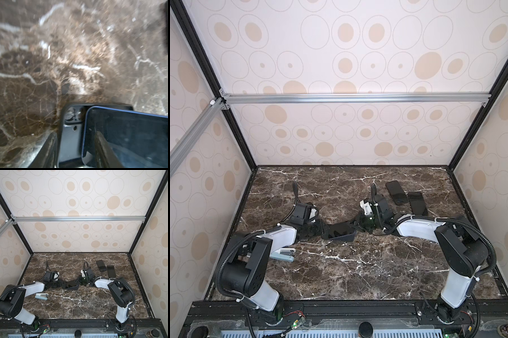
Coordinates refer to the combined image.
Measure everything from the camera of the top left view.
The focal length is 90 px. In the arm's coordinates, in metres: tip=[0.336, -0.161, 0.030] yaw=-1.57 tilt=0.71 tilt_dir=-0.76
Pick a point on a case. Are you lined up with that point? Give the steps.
Case: at (63, 131)
Where the gripper would land, going straight down: (65, 130)
Offset right in the image ≈ -0.002 m
Offset up in the image ≈ 0.000 m
Image right, in the arm's axes = (cos(yaw), sin(yaw)) = (cos(-1.57), sin(-1.57)) = (0.001, -1.000)
Image up, in the arm's axes = (-sin(yaw), cos(yaw)) = (1.000, 0.001)
Move = offset right × image right + offset up × image up = -0.002 × (0.001, -1.000) + 0.000 × (1.000, 0.001) = (0.000, 0.002) m
New position = tip + move = (0.336, -0.161) + (0.000, 0.002) = (0.336, -0.159) m
Distance to move = √(0.000² + 0.002²) = 0.002 m
Lined up (within 0.02 m)? 0.002 < 0.02, so yes
